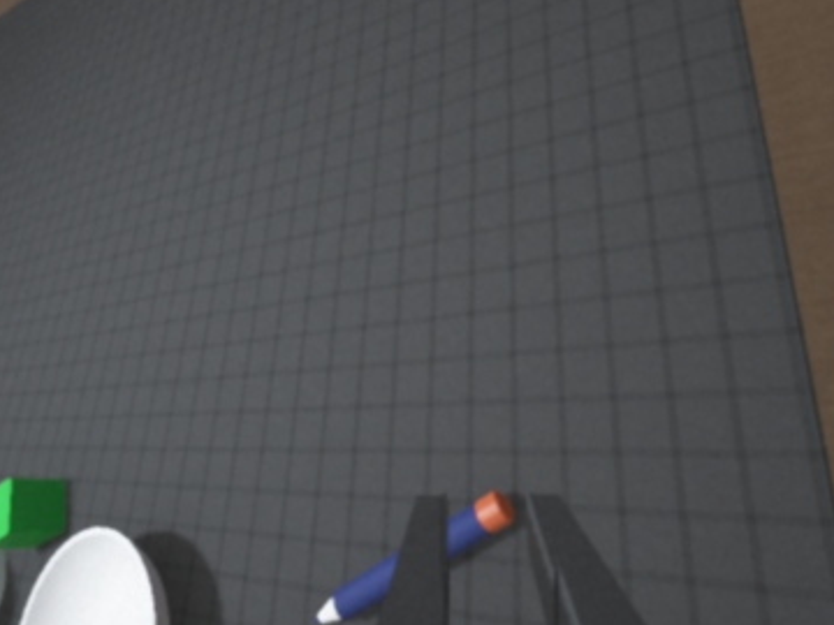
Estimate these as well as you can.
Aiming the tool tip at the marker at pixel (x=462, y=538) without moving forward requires 0.002 m left and 0.065 m down.
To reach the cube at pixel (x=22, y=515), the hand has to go left.
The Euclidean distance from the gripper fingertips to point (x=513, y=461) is 0.128 m.
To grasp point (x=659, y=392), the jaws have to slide right.
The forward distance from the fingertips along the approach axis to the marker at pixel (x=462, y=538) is 0.104 m.
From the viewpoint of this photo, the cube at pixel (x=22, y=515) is 0.398 m away.
